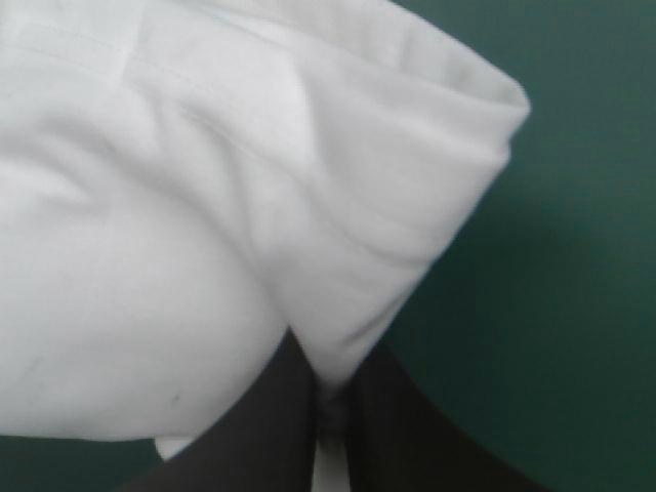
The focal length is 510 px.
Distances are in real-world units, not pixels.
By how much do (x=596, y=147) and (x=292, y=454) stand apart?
0.127 metres

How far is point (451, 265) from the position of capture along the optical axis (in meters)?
0.166

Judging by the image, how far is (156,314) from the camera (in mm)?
131

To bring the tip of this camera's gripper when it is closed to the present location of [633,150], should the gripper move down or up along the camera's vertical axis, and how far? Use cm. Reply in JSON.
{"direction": "up", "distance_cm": 5.3}

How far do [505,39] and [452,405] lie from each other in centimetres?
12.0

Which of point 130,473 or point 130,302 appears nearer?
point 130,302

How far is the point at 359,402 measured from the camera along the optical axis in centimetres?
8.7

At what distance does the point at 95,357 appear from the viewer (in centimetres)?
13.4

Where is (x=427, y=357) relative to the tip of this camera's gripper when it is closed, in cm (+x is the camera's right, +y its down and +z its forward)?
(3.3, 1.4, 5.2)

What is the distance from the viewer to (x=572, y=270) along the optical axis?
15.7 cm

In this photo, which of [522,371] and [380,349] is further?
[522,371]

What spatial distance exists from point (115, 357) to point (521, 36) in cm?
14.2

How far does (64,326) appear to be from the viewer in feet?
0.449

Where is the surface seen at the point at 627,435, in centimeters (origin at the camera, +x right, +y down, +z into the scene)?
(9.7, 6.9, 16.5)

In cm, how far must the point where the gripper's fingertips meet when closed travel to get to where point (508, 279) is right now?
7.1

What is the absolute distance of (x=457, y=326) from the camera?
0.557 ft

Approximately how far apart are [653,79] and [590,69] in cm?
1.7

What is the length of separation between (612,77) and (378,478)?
131 millimetres

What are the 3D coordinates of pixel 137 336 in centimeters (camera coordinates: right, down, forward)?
(-4.9, 3.0, 13.1)

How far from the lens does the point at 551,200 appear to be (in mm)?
154

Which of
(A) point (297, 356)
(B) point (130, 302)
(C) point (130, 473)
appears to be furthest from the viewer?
(C) point (130, 473)

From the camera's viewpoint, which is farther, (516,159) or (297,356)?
(516,159)

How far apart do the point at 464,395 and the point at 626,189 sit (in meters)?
0.084

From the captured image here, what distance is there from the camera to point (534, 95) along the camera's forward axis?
0.149 metres

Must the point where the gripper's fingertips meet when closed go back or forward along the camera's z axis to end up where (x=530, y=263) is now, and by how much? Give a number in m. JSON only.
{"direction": "forward", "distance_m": 0.038}

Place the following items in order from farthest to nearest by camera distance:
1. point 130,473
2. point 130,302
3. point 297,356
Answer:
point 130,473 → point 130,302 → point 297,356

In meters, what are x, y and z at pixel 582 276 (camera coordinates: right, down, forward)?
(0.079, 0.017, 0.157)
